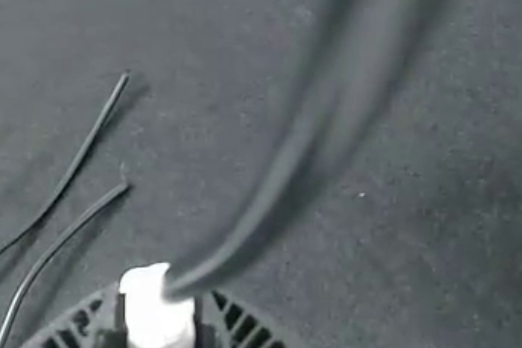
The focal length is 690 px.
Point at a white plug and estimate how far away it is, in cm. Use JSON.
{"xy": [162, 332], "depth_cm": 12.2}
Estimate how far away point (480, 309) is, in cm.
20.4
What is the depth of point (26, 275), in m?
0.282
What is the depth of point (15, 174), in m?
0.316
